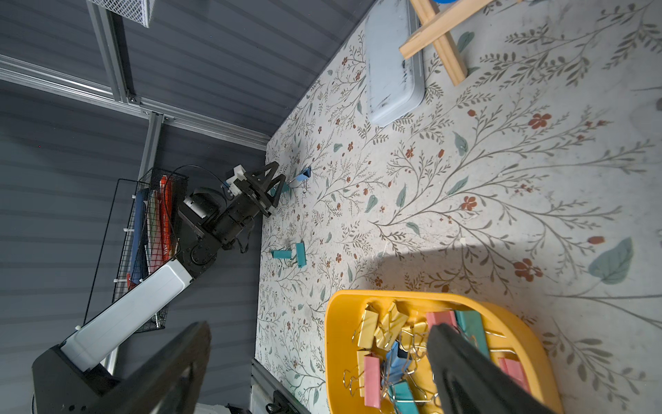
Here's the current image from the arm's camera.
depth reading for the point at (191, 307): 706 mm.
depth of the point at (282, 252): 596 mm.
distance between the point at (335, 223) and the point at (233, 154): 579 mm.
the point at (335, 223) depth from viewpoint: 468 mm.
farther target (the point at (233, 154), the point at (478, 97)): The point at (233, 154).
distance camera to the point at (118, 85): 648 mm.
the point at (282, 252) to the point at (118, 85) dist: 633 mm.
